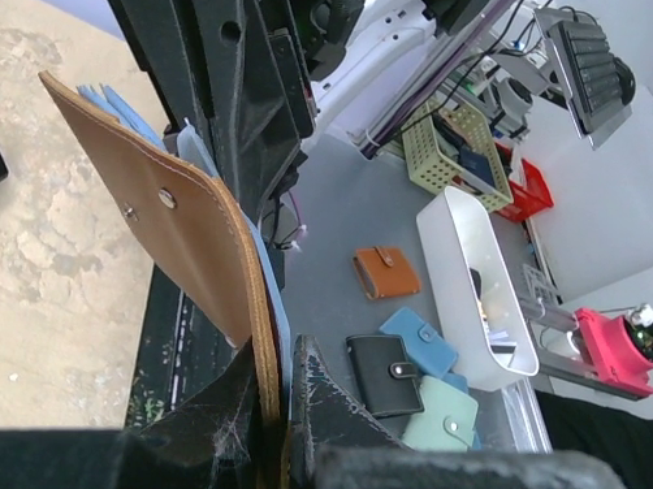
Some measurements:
Of pixel x=353, y=347 and pixel x=211, y=48, the one in front from the camera's view is pixel x=211, y=48.
Looking at pixel x=132, y=285 and pixel x=543, y=116, what sits nearer the lens is pixel x=132, y=285.
The distance between the camera and pixel x=574, y=406 comes out to 44.2 inches.
Of pixel x=164, y=181 and pixel x=562, y=197, the one farther from the camera is pixel x=562, y=197.
The distance of pixel x=353, y=347 from pixel x=574, y=406 is about 29.6 inches.
The real-world distance between pixel x=164, y=181 and pixel x=543, y=116 is approximately 144.2 inches.
